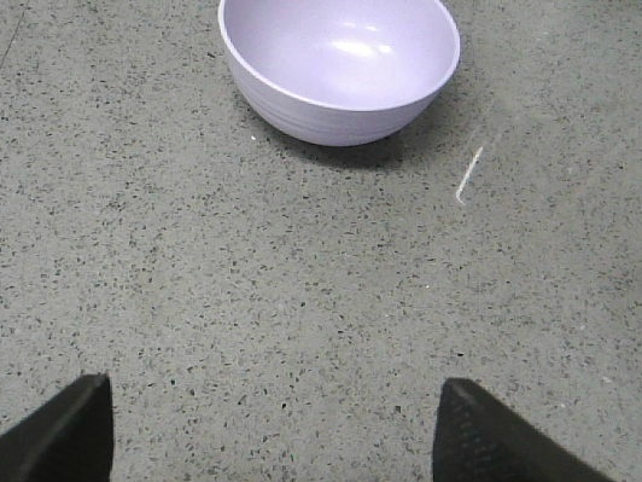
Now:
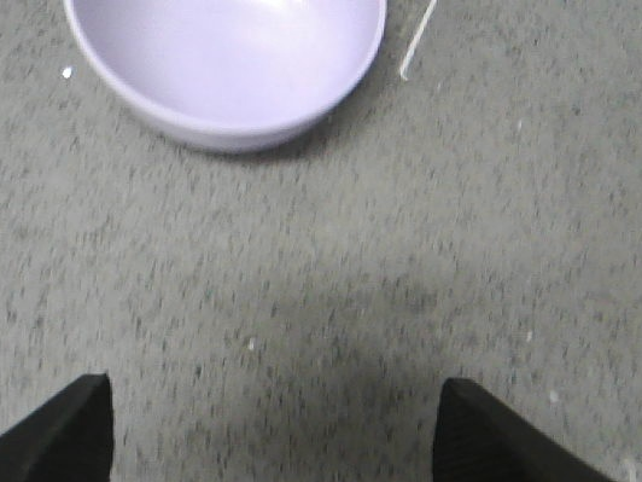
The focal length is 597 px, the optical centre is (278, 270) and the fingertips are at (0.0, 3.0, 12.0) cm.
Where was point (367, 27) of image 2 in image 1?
[443, 62]
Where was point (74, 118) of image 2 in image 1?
[202, 120]
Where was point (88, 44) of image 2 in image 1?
[225, 32]
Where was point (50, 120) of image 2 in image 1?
[183, 119]
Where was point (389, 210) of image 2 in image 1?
[454, 214]
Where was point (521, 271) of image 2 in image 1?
[574, 276]
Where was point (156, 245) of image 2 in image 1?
[254, 212]
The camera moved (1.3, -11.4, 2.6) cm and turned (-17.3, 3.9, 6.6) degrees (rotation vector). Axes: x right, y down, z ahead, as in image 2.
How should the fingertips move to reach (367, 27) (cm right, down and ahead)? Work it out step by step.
Match in image 1: (443, 62)
Lens distortion: small
Without the rotation = (443, 62) rotated by (17.3, -3.9, -6.6) degrees = (385, -185)
Parallax in y = -185 − 27 = -212 px
Pixels from centre = -185 − 270 = -455 px
Depth = (focal length × move down − pixels from centre × move ahead) ÷ parallax = (597 × (-11.4) − (-455) × 2.6) ÷ (-212) = (-6805.8 − (-1183)) ÷ (-212) = -5622.8 ÷ (-212) = 26.5 cm
Right of the camera = (x − centre x) × depth ÷ focal length = (367 − 278) × 26.5 ÷ 597 = 4.0 cm
Down from the camera = (y − centre y) × depth ÷ focal length = (27 − 270) × 26.5 ÷ 597 = -10.8 cm
From the fingertips = (right, down, depth) − fingertips = (4.0, -10.8, 26.5) − (0.0, 3.0, 12.0) = (4.0, -13.8, 14.5) cm
Is that point where the fingertips would close? no
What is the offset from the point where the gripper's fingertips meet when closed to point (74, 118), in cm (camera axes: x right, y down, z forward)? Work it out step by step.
Match in image 1: (202, 120)
Lens distortion: small
Without the rotation = (202, 120) rotated by (17.3, -3.9, -6.6) degrees = (116, -83)
Parallax in y = -83 − 118 = -201 px
Pixels from centre = -83 − 270 = -353 px
Depth = (focal length × move down − pixels from centre × move ahead) ÷ parallax = (597 × (-11.4) − (-353) × 2.6) ÷ (-201) = (-6805.8 − (-917.8)) ÷ (-201) = -5888 ÷ (-201) = 29.3 cm
Right of the camera = (x − centre x) × depth ÷ focal length = (74 − 278) × 29.3 ÷ 597 = -10.0 cm
Down from the camera = (y − centre y) × depth ÷ focal length = (118 − 270) × 29.3 ÷ 597 = -7.5 cm
From the fingertips = (right, down, depth) − fingertips = (-10.0, -7.5, 29.3) − (0.0, 3.0, 12.0) = (-10.0, -10.5, 17.3) cm
Is that point where the fingertips would close? no
